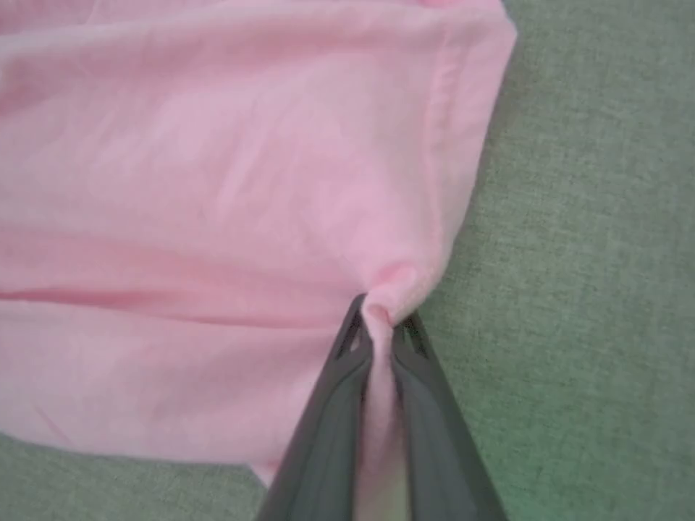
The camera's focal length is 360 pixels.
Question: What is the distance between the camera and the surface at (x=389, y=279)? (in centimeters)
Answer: 9.4 centimeters

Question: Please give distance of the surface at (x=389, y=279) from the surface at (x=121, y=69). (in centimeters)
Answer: 11.3 centimeters

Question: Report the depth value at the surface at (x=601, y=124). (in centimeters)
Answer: 10.6 centimeters

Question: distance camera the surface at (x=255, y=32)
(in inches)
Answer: 4.4 inches

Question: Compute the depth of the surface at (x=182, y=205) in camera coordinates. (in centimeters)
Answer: 11.2 centimeters

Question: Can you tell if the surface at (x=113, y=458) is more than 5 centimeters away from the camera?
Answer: yep

